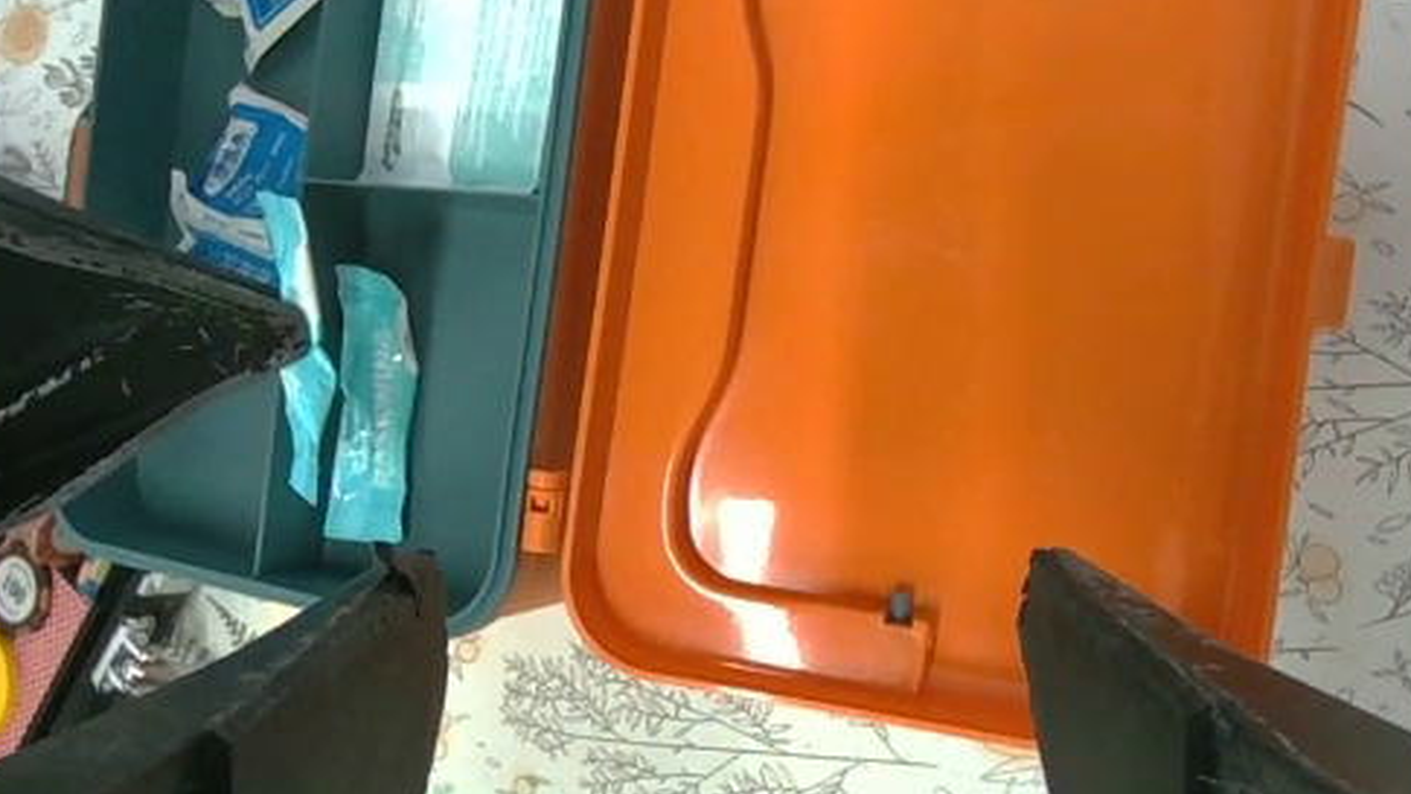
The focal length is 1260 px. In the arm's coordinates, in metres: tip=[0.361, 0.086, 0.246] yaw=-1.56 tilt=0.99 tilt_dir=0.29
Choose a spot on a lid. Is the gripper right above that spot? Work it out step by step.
Lid: pixel (987, 71)
Where the gripper would land: (1012, 529)
Error right in the image ≈ -0.002 m
Error up in the image ≈ 0.109 m
Image right, in the arm's axes = (cos(yaw), sin(yaw)) = (cos(-1.56), sin(-1.56)) = (0.011, -1.000)
Image up, in the arm's axes = (-sin(yaw), cos(yaw)) = (1.000, 0.011)
Move = error right × image right + error up × image up = -0.002 × (0.011, -1.000) + 0.109 × (1.000, 0.011) = (0.109, 0.003) m
New position = tip + move = (0.361, 0.086) + (0.109, 0.003) = (0.470, 0.089) m
Distance to move = √(0.109² + 0.003²) = 0.109 m
Lined up (within 0.02 m)? 0.109 ≥ 0.02, so no
